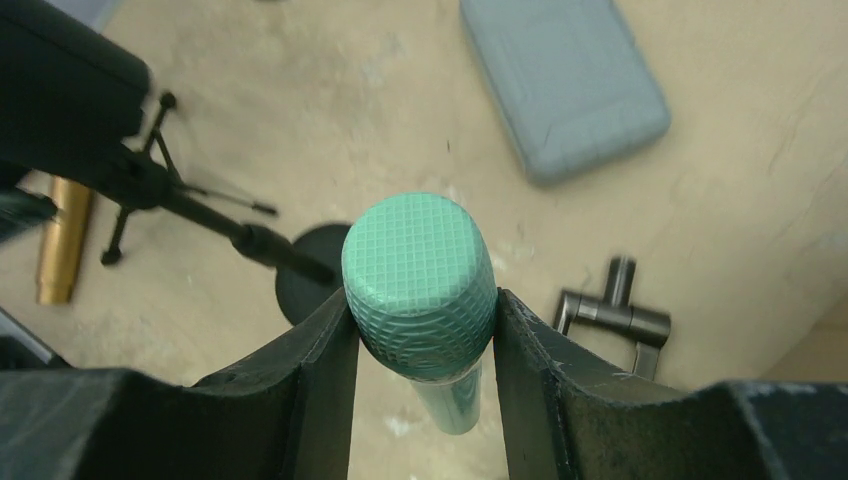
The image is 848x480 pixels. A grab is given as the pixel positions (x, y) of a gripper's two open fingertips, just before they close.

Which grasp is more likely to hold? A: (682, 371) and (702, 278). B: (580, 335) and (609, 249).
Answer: B

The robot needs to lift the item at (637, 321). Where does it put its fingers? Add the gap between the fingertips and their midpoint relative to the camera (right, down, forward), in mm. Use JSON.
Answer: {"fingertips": [[600, 345], [647, 296]], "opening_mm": 56, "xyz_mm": [157, 61, 355]}

